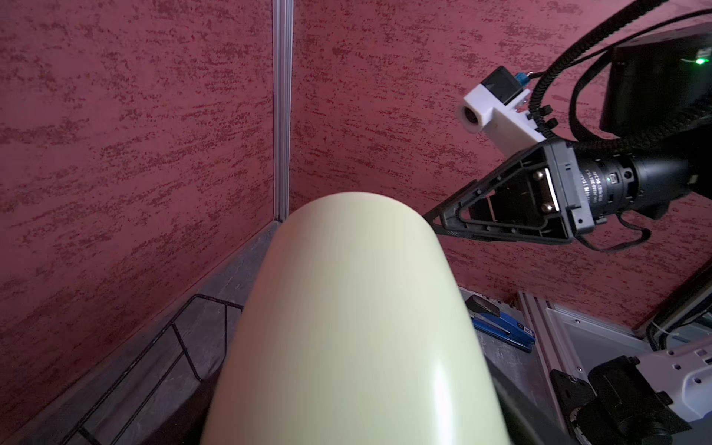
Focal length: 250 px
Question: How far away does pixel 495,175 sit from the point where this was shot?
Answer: 17.8 centimetres

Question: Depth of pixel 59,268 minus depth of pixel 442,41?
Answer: -19.1 centimetres

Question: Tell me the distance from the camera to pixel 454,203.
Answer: 18.6 centimetres

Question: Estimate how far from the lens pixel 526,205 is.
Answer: 18.2 centimetres

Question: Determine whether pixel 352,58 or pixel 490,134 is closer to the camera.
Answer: Pixel 490,134

